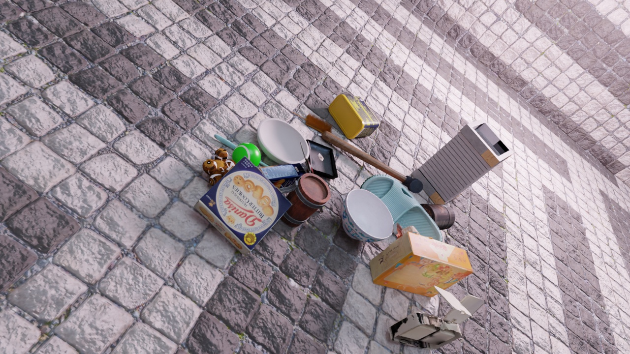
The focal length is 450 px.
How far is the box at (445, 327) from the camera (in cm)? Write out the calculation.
Endpoints: (390, 336), (483, 302)
Physical span ≈ 21.4 cm
Span in pixels = √((483 − 390)² + (336 − 302)²) = 99 px
Depth = focal length × physical span ÷ span in pixels = 450 × 21.4 ÷ 99 = 97.3 cm
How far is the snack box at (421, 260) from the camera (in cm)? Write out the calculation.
Endpoints: (378, 254), (466, 276)
Physical span ≈ 22.0 cm
Span in pixels = √((466 − 378)² + (276 − 254)²) = 91 px
Depth = focal length × physical span ÷ span in pixels = 450 × 22.0 ÷ 91 = 108.8 cm
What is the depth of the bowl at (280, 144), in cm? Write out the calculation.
Endpoints: (258, 141), (306, 141)
Physical span ≈ 12.4 cm
Span in pixels = 306 − 258 = 48 px
Depth = focal length × physical span ÷ span in pixels = 450 × 12.4 ÷ 48 = 116.2 cm
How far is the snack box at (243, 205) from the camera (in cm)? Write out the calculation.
Endpoints: (218, 231), (269, 180)
Physical span ≈ 14.7 cm
Span in pixels = √((269 − 218)² + (231 − 180)²) = 72 px
Depth = focal length × physical span ÷ span in pixels = 450 × 14.7 ÷ 72 = 91.9 cm
